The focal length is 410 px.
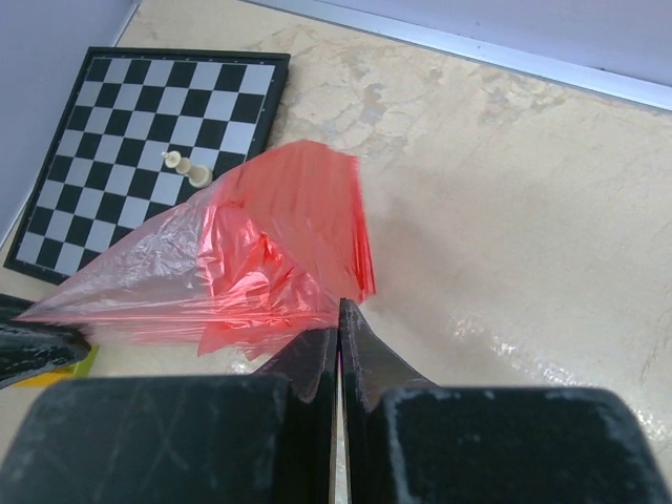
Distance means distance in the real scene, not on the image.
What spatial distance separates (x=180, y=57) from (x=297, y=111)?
176 millimetres

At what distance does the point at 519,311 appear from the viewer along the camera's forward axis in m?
0.351

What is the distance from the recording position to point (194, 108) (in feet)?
1.564

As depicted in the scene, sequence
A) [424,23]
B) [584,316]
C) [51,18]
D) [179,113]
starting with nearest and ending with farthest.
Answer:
[584,316] → [424,23] → [179,113] → [51,18]

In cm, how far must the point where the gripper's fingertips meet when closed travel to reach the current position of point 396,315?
24.0

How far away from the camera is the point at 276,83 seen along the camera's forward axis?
45.1 cm

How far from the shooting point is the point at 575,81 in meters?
0.380

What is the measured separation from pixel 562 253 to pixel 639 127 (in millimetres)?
130

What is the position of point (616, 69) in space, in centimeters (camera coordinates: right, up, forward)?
(25.1, 17.4, 37.6)

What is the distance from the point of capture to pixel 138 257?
136 mm

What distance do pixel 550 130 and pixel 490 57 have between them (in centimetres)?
10.2

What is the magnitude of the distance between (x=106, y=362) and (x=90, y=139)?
0.280 metres

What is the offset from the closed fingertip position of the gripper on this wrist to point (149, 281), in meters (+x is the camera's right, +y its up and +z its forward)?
(-0.062, 0.010, -0.015)

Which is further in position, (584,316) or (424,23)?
(424,23)

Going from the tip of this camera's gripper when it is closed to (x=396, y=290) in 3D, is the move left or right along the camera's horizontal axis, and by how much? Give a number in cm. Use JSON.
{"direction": "right", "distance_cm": 5.0}

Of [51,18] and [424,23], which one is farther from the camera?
[51,18]

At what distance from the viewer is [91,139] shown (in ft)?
1.701

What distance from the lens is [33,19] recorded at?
0.533 metres

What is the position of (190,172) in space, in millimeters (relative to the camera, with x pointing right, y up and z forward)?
(-159, 88, 425)

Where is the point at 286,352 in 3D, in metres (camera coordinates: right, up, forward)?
(-0.013, -0.022, 0.095)

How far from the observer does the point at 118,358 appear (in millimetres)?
463

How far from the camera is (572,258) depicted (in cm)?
34.8

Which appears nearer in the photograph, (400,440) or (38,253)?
(400,440)

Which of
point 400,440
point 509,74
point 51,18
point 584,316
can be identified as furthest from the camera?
point 51,18

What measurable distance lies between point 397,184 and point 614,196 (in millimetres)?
189

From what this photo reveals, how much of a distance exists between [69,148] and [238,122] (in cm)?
24.9

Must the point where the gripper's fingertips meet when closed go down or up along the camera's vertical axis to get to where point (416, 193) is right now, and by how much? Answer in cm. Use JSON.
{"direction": "up", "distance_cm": 8.0}
